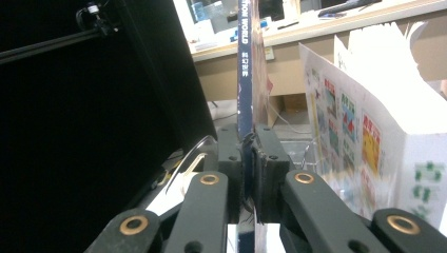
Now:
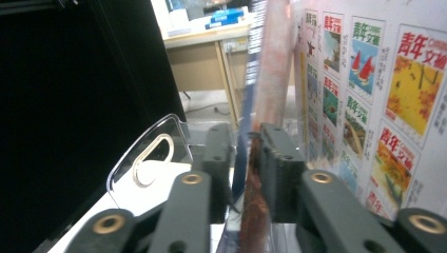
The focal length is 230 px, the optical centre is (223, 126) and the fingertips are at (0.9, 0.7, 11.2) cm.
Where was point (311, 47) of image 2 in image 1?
[317, 94]
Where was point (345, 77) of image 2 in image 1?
[340, 125]
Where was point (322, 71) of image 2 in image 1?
[326, 113]
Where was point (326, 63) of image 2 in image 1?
[328, 110]
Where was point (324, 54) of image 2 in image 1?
[326, 102]
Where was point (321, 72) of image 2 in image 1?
[325, 114]
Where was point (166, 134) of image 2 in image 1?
[205, 153]
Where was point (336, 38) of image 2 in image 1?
[333, 96]
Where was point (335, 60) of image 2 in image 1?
[334, 111]
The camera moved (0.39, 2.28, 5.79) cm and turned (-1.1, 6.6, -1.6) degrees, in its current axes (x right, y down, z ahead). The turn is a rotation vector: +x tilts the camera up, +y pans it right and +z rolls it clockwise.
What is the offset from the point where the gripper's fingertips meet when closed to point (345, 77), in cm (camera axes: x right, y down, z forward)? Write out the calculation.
Same point in image 1: (340, 125)
Lens distortion: small
Corrected for the turn = (340, 125) rotated by (1.1, -6.6, 1.6) degrees = (308, 123)
Shift in y = 123 - 77 = 46 px
Pixels from centre = 123 - 126 = -3 px
Depth = (focal length · move down - pixels from centre · move ahead) / shift = (230 · 2.28 - (-3) · 5.79) / 46 = (524.4 - (-17.37)) / 46 = 541.77 / 46 = 11.8 cm
Right of the camera = (x - centre x) · depth / focal length = (345 - 223) · 11.8 / 230 = 6.3 cm
Down from the camera = (y - centre y) · depth / focal length = (77 - 126) · 11.8 / 230 = -2.5 cm
From the fingertips = (right, down, depth) - fingertips = (6.3, -2.5, 11.8) - (0.9, 0.7, 11.2) = (5.4, -3.2, 0.6) cm
Would closing now pinch that exact spot? no
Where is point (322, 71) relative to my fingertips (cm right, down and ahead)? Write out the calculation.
Same point in image 1: (326, 113)
Lens distortion: small
Corrected for the turn = (326, 113) rotated by (1.1, -6.6, 1.6) degrees = (296, 112)
Shift in y = 112 - 71 = 41 px
Pixels from centre = 112 - 126 = -14 px
Depth = (focal length · move down - pixels from centre · move ahead) / shift = (230 · 2.28 - (-14) · 5.79) / 41 = (524.4 - (-81.06)) / 41 = 605.46 / 41 = 14.8 cm
Right of the camera = (x - centre x) · depth / focal length = (322 - 223) · 14.8 / 230 = 6.4 cm
Down from the camera = (y - centre y) · depth / focal length = (71 - 126) · 14.8 / 230 = -3.5 cm
From the fingertips = (right, down, depth) - fingertips = (6.4, -3.5, 14.8) - (0.9, 0.7, 11.2) = (5.5, -4.2, 3.6) cm
Would closing now pinch that exact spot? no
